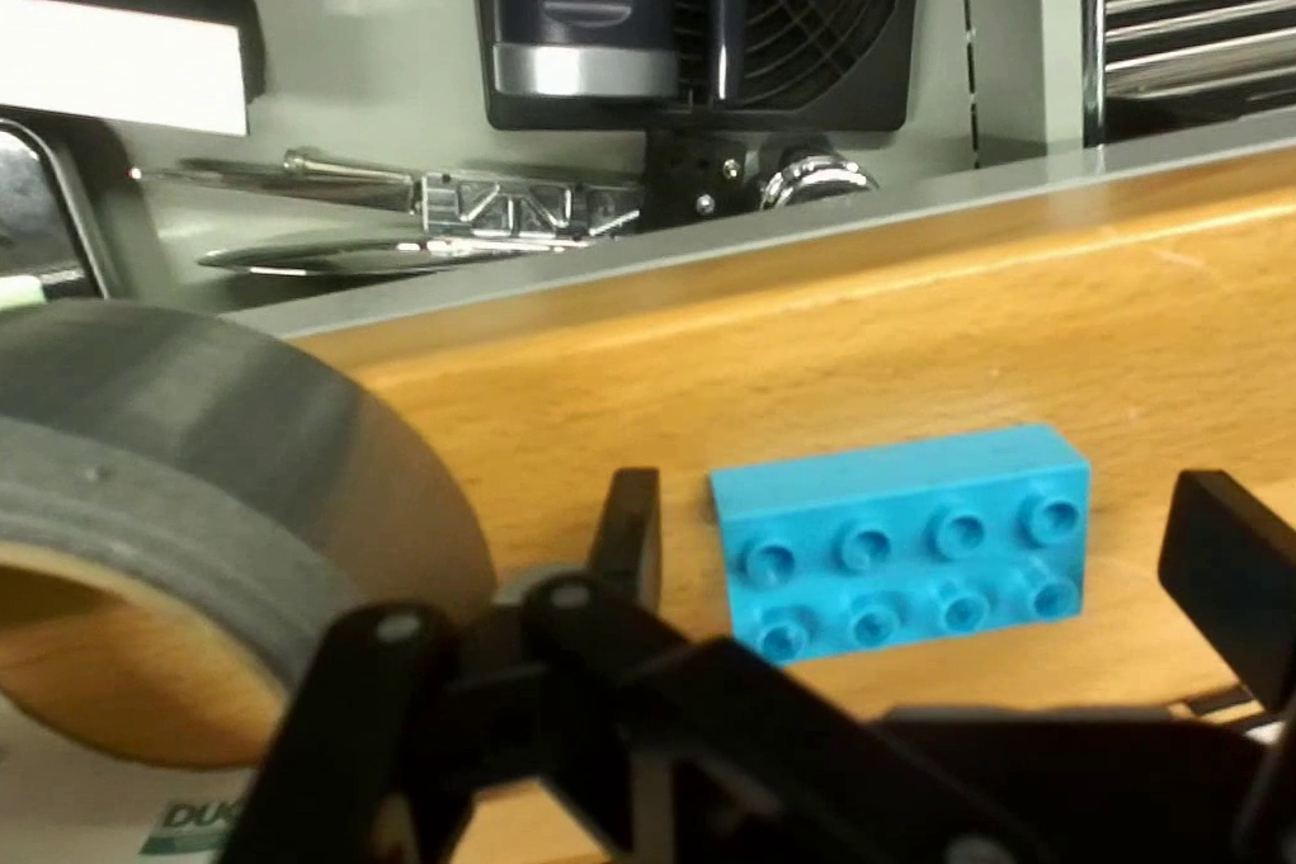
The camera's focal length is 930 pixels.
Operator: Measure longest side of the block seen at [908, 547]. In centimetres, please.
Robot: Best guess, 6.3 centimetres.
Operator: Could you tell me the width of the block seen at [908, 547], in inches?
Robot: That'd be about 1.4 inches.
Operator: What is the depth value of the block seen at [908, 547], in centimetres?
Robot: Around 16.0 centimetres.
